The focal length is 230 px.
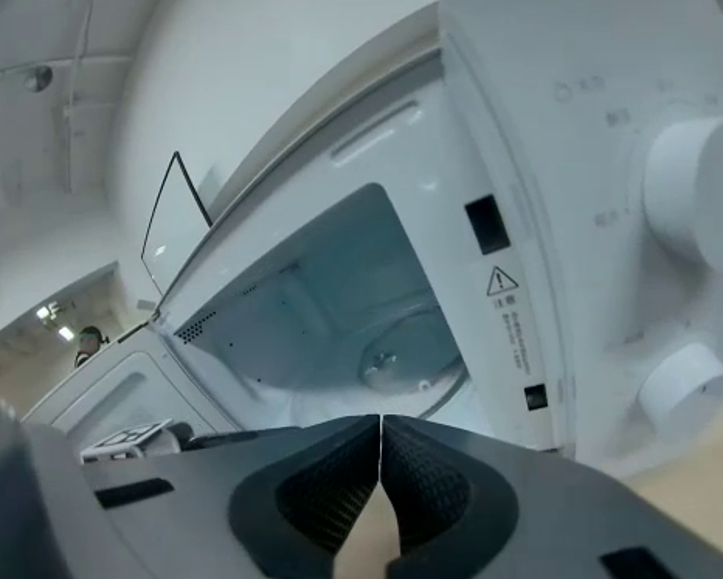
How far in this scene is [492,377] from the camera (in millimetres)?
107

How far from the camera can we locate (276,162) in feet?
0.33

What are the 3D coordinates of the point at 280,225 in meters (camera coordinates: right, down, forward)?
(-0.042, -0.033, 0.117)

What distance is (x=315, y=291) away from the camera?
0.45 metres

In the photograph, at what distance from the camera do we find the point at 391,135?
81mm

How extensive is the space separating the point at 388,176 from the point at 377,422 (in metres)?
0.10

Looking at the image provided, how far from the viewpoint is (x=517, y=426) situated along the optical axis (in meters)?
0.11

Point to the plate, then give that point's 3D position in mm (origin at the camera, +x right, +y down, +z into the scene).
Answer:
[387,368], at (32, 102, 290)

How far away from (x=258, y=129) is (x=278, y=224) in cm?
96.0

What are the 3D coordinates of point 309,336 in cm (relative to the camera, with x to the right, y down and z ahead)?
(-9.8, 8.6, 42.9)

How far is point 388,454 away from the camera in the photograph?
0.288ft

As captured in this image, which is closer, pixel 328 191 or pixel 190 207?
pixel 328 191

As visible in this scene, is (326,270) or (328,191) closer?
(328,191)

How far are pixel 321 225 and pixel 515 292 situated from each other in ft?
0.33

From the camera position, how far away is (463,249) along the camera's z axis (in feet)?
0.29

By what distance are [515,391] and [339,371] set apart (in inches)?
11.07

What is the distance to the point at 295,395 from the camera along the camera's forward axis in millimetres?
331

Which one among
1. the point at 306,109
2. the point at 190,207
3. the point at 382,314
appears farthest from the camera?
the point at 190,207
